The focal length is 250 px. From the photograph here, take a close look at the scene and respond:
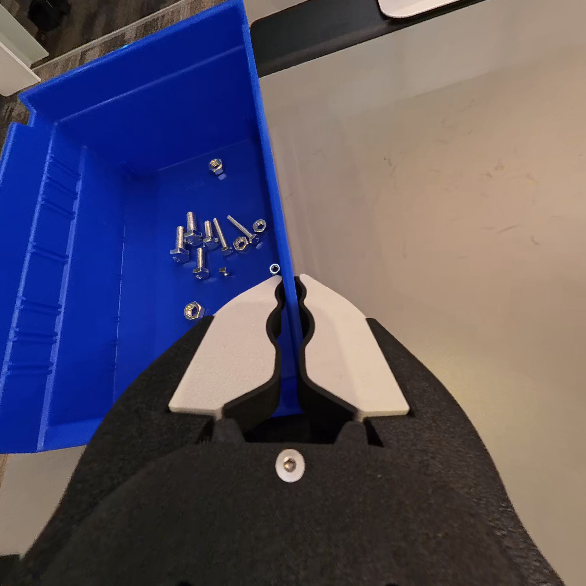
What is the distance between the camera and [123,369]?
22.6cm

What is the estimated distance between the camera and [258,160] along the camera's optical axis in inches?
10.34

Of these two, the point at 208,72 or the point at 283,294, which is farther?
the point at 208,72

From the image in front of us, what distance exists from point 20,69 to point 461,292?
3.450 metres

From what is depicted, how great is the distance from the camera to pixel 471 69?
24.2cm

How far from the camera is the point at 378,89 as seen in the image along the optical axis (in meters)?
0.261

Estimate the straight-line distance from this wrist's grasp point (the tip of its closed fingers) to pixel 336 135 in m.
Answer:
0.198

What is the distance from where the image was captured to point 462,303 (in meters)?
0.186

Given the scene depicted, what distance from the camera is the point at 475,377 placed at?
170 mm

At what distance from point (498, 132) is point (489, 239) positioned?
0.106m

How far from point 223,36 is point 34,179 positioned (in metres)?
0.195

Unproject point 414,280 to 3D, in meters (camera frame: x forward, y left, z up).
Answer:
(0.198, -0.098, 0.010)

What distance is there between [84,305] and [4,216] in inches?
3.22

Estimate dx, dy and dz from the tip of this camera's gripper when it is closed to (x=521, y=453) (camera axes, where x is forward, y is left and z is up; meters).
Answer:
(0.009, -0.143, -0.108)

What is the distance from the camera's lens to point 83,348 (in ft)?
0.686

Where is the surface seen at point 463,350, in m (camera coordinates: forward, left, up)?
(0.177, -0.123, -0.041)

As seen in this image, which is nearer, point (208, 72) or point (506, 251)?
point (506, 251)

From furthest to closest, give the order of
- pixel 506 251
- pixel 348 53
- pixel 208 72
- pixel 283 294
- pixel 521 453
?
pixel 348 53 > pixel 208 72 > pixel 506 251 > pixel 521 453 > pixel 283 294

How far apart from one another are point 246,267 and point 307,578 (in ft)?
0.686

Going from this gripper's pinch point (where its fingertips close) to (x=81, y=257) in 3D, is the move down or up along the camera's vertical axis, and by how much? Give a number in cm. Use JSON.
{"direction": "up", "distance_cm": 2.4}

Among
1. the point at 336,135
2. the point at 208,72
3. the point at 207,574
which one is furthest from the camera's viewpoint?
the point at 336,135

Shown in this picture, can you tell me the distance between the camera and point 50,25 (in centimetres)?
229.3

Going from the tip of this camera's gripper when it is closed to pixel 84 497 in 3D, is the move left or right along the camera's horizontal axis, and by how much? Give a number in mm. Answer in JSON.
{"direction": "left", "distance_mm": 39}

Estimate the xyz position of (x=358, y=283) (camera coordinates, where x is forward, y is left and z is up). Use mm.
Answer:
(208, -56, 8)

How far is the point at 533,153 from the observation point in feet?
0.672

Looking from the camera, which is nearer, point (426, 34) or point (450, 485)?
point (450, 485)

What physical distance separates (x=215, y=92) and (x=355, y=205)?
0.169 metres
